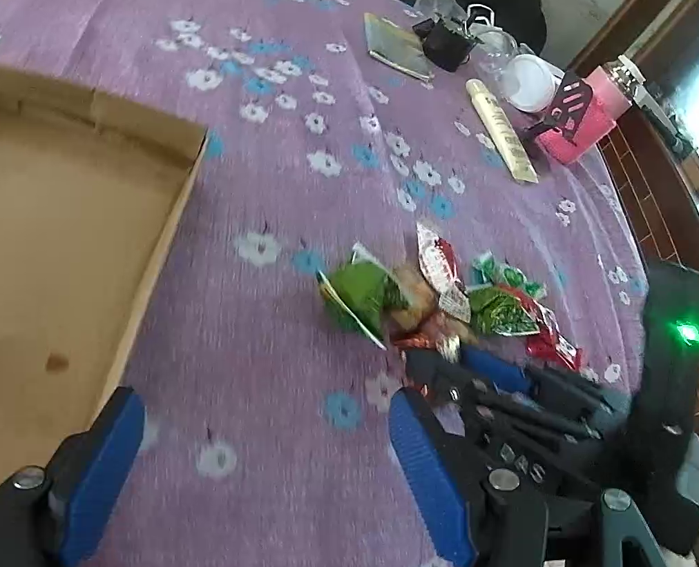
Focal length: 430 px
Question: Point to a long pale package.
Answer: column 505, row 134

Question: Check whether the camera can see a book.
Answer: Yes.

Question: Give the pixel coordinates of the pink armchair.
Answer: No pink armchair in view.

